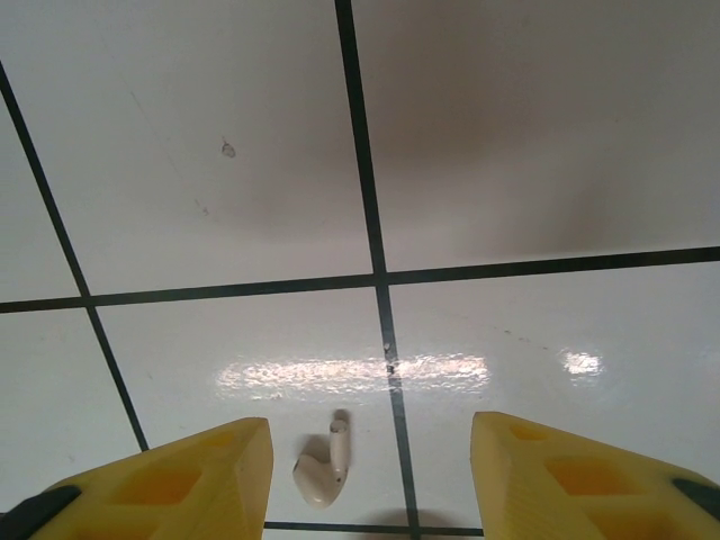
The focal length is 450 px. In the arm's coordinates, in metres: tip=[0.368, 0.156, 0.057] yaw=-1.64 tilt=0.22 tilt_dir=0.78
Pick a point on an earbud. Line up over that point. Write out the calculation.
Earbud: at (318, 480)
Where the gripper would land: (392, 341)
Gap right in the picture ≈ -0.024 m
Gap up in the picture ≈ -0.053 m
Picture right, in the arm's axes = (cos(yaw), sin(yaw)) = (cos(-1.64), sin(-1.64)) = (-0.069, -0.998)
Picture up, in the arm's axes = (-sin(yaw), cos(yaw)) = (0.998, -0.069)
Move = gap right · picture right + gap up · picture up = -0.024 · (-0.069, -0.998) + (-0.053) · (0.998, -0.069) = (-0.051, 0.028) m
Goal = tip + move = (0.368, 0.156) + (-0.051, 0.028) = (0.317, 0.184) m
Length of the move = √((-0.051)² + 0.028²) = 0.058 m
Lined up already (within 0.02 m)? 0.058 ≥ 0.02, so no
